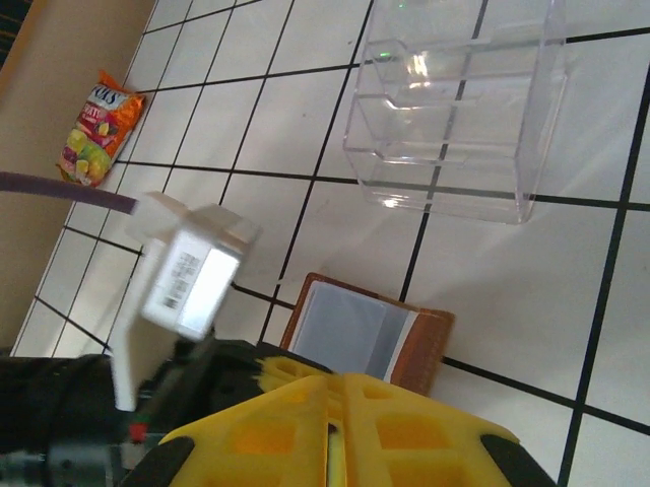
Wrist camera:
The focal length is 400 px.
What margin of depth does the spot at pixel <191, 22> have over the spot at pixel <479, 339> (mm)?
291
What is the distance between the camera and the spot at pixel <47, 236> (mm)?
572
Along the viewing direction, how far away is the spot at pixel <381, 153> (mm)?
285
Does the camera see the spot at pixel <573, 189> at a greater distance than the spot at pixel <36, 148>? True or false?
false
